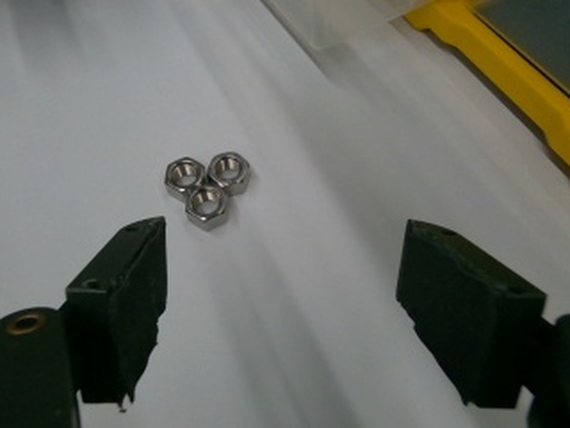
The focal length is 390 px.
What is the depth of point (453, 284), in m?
0.079
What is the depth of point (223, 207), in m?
0.204
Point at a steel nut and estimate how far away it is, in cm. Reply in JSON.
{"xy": [184, 173], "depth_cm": 22.0}
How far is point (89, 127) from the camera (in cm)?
24.8
